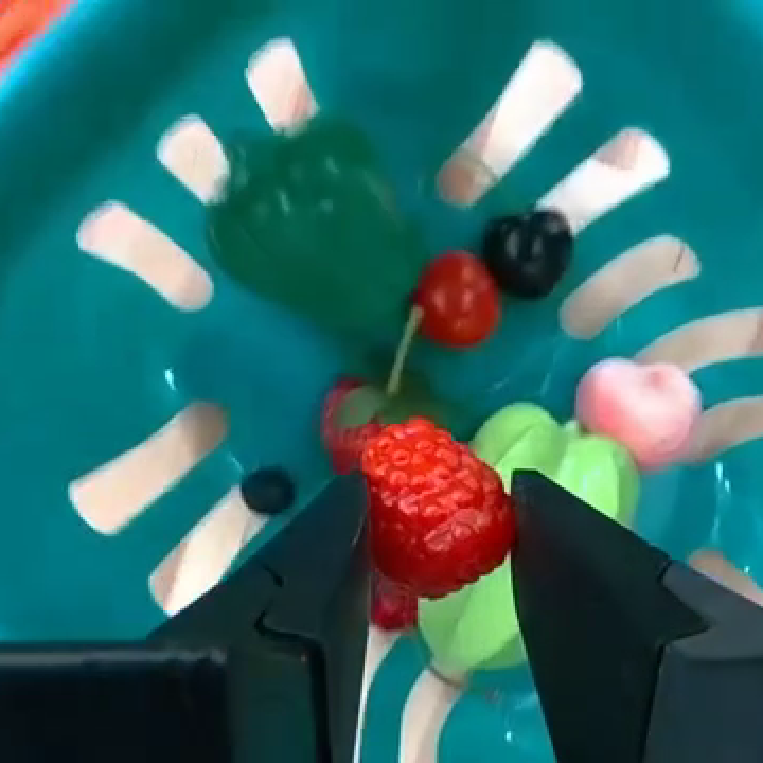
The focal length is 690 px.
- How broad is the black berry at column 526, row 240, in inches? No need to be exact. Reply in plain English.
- The estimated width of the black berry at column 526, row 240 is 1 inch.
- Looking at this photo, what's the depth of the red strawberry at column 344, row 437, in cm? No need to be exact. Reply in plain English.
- The red strawberry at column 344, row 437 is at a depth of 17 centimetres.
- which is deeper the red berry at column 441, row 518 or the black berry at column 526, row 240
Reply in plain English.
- Comparing how far the red berry at column 441, row 518 and the black berry at column 526, row 240 are from the camera, the farther is the black berry.
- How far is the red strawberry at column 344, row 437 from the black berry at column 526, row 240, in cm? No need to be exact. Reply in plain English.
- Between the red strawberry at column 344, row 437 and the black berry at column 526, row 240, the distance is 7 centimetres.
